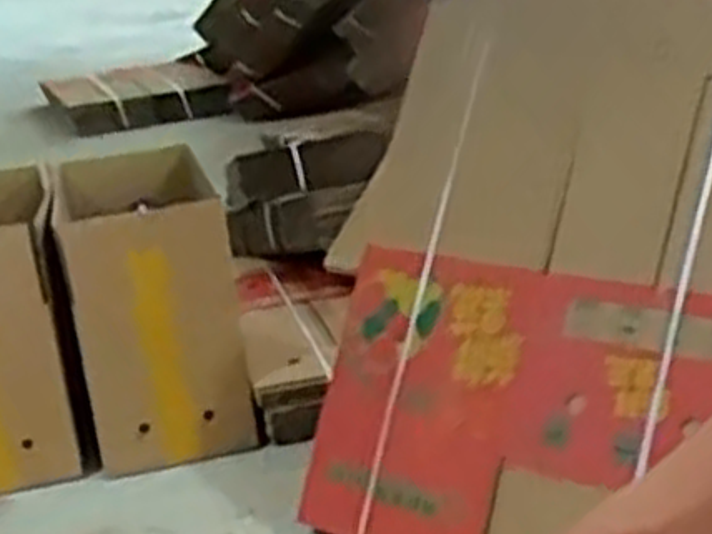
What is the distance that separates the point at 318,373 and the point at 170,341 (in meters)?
0.204

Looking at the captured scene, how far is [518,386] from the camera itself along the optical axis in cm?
123.0

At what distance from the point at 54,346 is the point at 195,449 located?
10.30 inches

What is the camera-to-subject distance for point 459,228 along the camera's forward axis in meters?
1.312

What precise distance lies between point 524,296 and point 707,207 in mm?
225

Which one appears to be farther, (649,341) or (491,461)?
(491,461)

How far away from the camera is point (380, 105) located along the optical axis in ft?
9.526

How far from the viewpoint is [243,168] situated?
2.071 meters

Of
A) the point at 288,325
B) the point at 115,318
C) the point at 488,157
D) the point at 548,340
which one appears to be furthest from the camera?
the point at 288,325

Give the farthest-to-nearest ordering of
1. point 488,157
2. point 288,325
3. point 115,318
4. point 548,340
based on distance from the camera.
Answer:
point 288,325
point 115,318
point 488,157
point 548,340

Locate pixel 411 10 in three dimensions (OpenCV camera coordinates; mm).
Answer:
(122, -557, 2663)

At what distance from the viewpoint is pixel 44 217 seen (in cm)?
148.3

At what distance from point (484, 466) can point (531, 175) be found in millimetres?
336

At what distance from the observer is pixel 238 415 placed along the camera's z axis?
1.770 meters

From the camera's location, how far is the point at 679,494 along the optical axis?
496mm

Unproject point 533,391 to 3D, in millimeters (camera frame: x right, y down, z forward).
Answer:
(178, 125, 1216)

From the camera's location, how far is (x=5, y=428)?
1.597 metres

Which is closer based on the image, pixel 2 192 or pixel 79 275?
pixel 79 275

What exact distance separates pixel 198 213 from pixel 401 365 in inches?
18.05

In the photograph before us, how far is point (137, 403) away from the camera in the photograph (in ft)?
5.310

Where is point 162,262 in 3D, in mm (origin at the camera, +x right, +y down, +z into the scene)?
(-252, -6, 1598)

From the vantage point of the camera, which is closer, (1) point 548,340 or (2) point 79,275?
(1) point 548,340

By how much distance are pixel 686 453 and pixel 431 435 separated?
2.519ft
